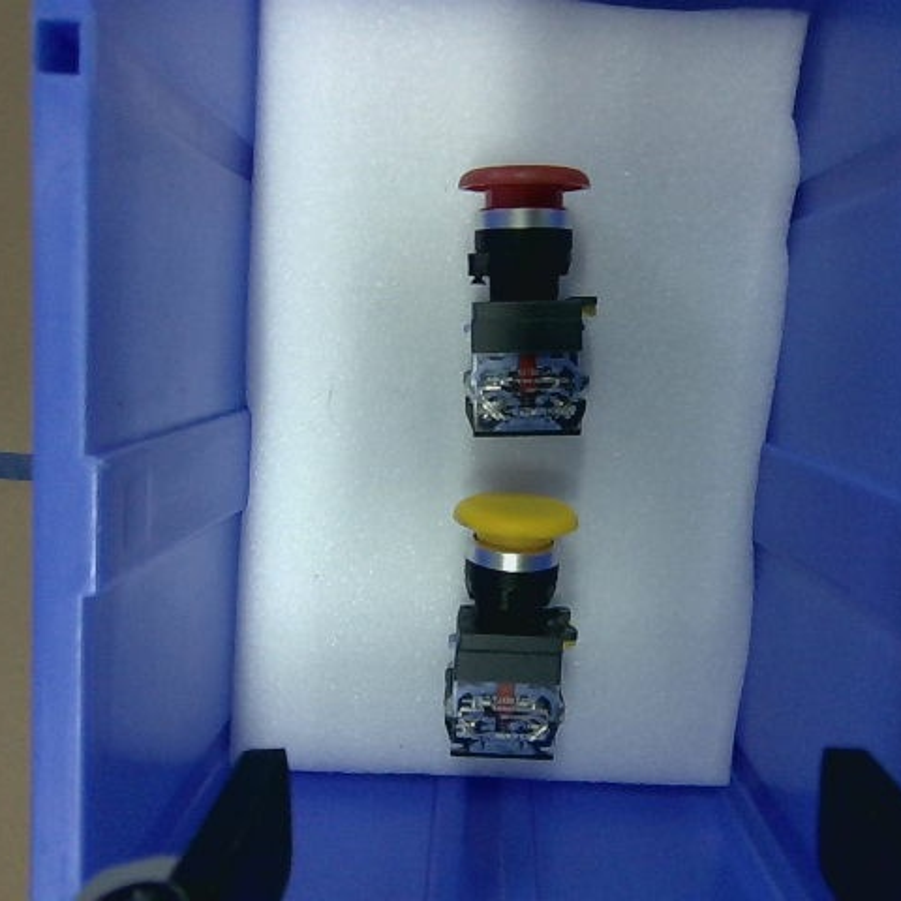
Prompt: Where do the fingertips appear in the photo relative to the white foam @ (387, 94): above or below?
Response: below

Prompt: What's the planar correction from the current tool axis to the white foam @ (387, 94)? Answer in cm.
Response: 4.7 cm to the left, 15.6 cm up

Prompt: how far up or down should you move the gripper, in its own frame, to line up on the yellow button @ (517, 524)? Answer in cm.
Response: 2.6 cm up

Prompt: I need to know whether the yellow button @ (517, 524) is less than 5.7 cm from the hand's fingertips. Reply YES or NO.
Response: NO

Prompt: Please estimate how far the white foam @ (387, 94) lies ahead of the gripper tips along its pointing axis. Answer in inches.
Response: about 5.1 in

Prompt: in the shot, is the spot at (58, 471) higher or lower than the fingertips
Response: higher

